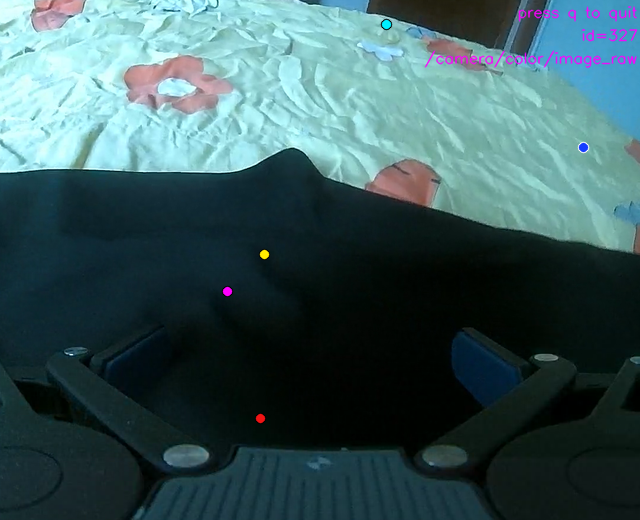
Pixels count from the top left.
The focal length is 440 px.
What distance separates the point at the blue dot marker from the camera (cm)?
Somewhere near 42.5 cm.
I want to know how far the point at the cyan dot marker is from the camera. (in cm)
60.2 cm from the camera.
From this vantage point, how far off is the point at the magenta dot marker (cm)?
17.9 cm.
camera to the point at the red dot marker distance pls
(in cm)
14.8 cm, roughly.
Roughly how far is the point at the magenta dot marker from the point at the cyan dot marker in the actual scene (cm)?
About 58.0 cm apart.
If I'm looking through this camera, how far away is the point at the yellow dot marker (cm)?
Looks like 20.0 cm.
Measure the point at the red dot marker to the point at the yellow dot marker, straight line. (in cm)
7.8 cm or so.
